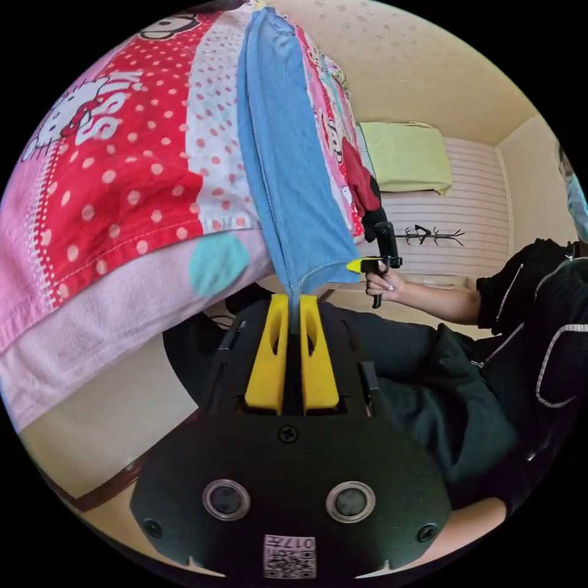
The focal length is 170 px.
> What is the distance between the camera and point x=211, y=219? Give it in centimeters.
approximately 10.3 cm
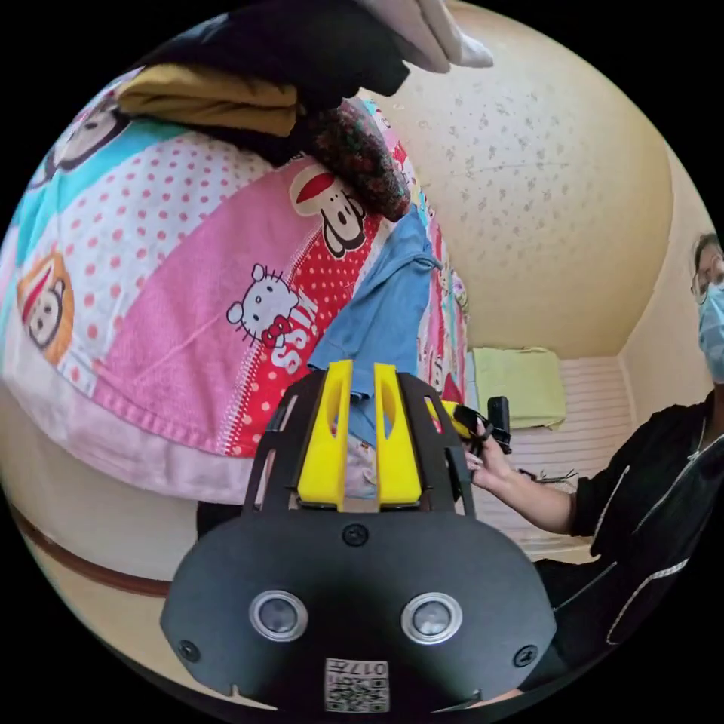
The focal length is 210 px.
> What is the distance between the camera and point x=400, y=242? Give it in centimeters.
approximately 50.0 cm
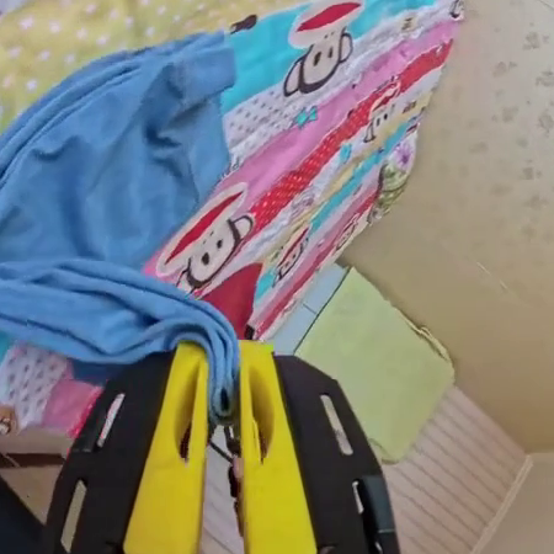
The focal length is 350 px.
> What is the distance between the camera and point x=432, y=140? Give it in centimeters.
approximately 134.0 cm
